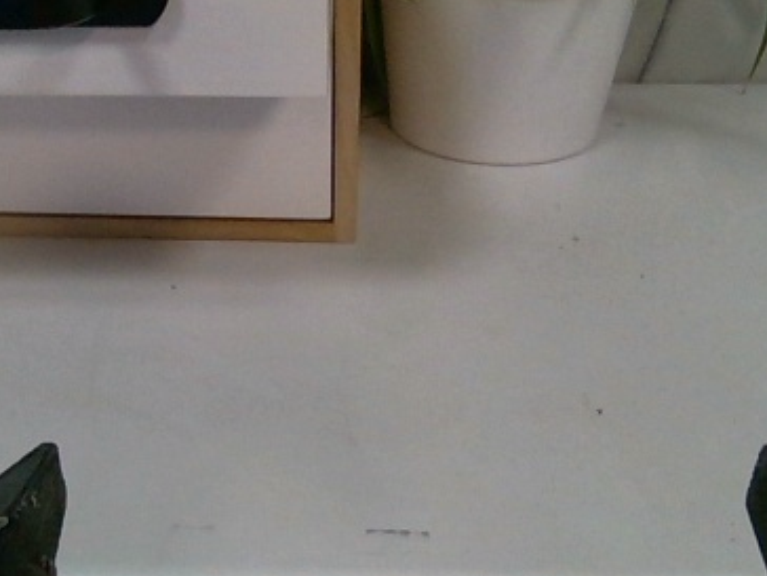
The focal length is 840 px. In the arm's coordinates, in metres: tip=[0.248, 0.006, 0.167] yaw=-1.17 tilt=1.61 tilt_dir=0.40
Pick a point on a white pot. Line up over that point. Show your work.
White pot: pixel (504, 43)
Where the gripper would land: below the image
Offset right in the image ≈ 0.095 m
Offset up in the image ≈ 0.406 m
Image right, in the arm's axes = (cos(yaw), sin(yaw)) = (cos(-1.17), sin(-1.17)) = (0.390, -0.921)
Image up, in the arm's axes = (-sin(yaw), cos(yaw)) = (0.921, 0.390)
Move = offset right × image right + offset up × image up = 0.095 × (0.390, -0.921) + 0.406 × (0.921, 0.390) = (0.411, 0.071) m
New position = tip + move = (0.248, 0.006) + (0.411, 0.071) = (0.659, 0.077) m
Length of the move = √(0.411² + 0.071²) = 0.417 m
Lined up before moving (within 0.02 m)? 0.417 ≥ 0.02, so no
